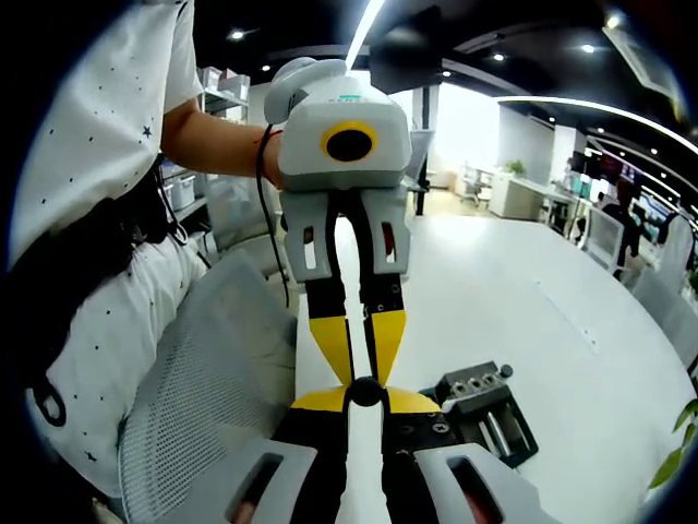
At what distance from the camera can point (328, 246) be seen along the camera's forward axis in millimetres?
138

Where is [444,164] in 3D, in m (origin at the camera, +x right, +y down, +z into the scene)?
(1.696, -2.302, 4.080)

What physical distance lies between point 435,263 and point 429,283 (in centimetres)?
9.5

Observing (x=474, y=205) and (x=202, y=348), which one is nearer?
(x=202, y=348)

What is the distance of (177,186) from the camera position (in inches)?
46.55

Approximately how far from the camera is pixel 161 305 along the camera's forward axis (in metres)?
0.141

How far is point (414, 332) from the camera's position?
371 mm

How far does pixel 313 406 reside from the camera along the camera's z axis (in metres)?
0.081

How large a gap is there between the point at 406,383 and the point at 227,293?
0.900 feet

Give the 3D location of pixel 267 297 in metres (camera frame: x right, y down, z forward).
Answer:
(-0.148, 0.031, 0.349)

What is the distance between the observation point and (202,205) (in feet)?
5.158

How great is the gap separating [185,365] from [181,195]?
166.9 cm

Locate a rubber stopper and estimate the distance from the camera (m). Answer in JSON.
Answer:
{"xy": [365, 391], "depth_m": 0.118}

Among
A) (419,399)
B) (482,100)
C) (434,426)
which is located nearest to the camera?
(434,426)

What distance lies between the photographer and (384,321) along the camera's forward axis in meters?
0.131

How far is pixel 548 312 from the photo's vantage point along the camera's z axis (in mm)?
398

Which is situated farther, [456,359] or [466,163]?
[466,163]

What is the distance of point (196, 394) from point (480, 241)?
2.622 ft
